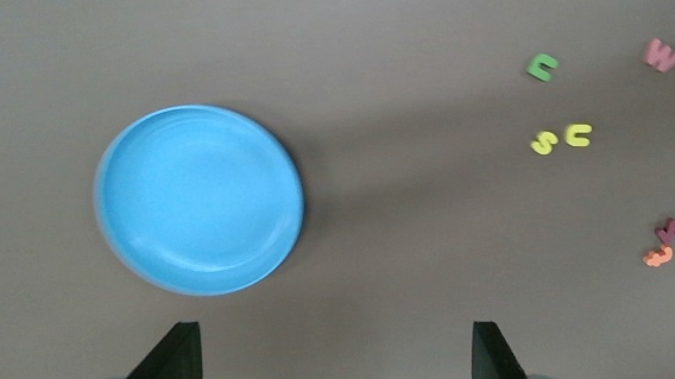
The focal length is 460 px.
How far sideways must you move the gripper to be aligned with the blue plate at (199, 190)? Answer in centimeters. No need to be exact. Left 16 cm
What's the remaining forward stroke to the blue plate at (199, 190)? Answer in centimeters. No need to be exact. Around 31 cm
